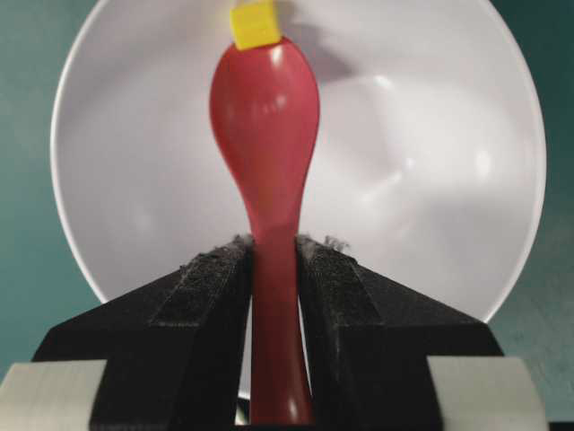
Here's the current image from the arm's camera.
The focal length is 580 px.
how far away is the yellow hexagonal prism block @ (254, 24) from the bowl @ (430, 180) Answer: about 8.8 centimetres
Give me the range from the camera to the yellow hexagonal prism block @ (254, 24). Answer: about 18.1 centimetres
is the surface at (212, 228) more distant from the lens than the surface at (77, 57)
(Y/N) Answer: Y
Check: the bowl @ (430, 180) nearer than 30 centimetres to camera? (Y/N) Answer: Y
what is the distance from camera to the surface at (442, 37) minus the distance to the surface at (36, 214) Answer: about -7.9 centimetres
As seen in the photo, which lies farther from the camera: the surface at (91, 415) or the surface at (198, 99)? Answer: the surface at (198, 99)
